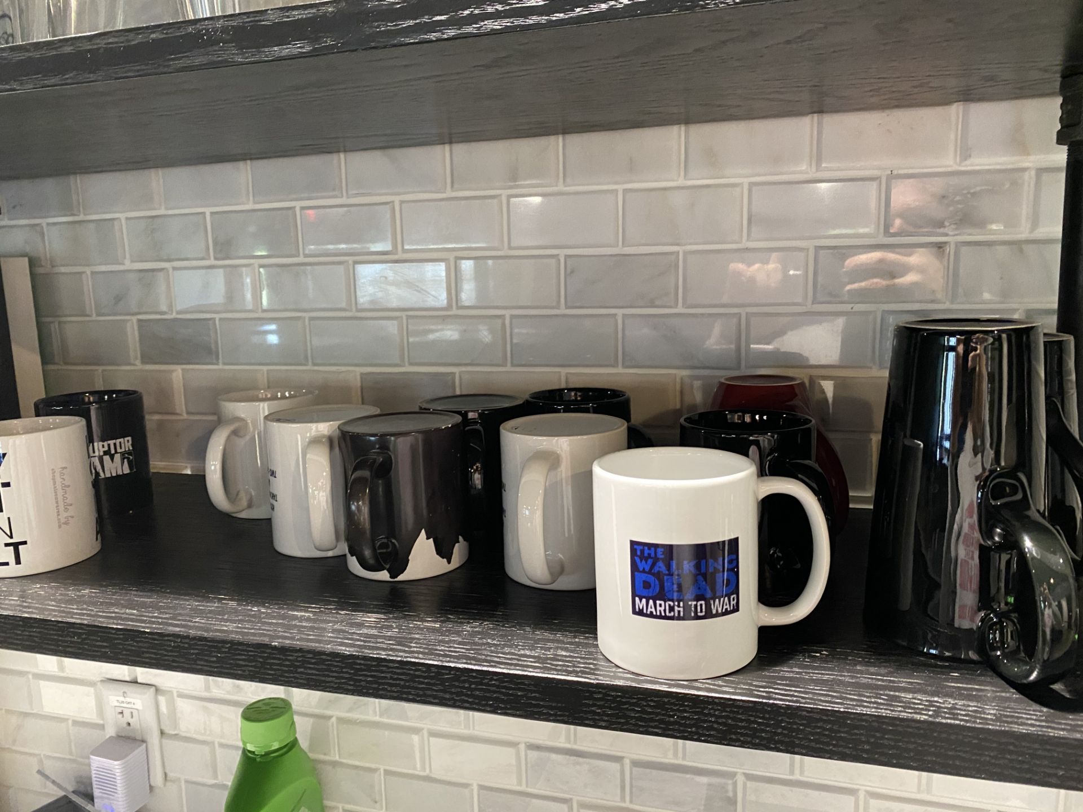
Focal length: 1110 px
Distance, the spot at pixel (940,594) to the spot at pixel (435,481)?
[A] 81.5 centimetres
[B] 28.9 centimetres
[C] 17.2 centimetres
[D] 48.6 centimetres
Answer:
[B]
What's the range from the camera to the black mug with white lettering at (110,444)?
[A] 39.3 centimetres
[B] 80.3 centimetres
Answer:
[B]
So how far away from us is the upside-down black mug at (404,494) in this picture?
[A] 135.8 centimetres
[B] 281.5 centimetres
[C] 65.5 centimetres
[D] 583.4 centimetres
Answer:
[C]
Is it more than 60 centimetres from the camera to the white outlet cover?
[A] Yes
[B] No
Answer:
[A]
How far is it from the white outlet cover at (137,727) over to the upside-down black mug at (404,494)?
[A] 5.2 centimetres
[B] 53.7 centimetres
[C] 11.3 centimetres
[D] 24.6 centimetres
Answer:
[B]
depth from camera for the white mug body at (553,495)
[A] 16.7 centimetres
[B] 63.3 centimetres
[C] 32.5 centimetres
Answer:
[B]
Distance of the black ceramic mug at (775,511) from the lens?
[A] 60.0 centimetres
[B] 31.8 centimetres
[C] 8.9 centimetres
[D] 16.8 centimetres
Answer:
[A]
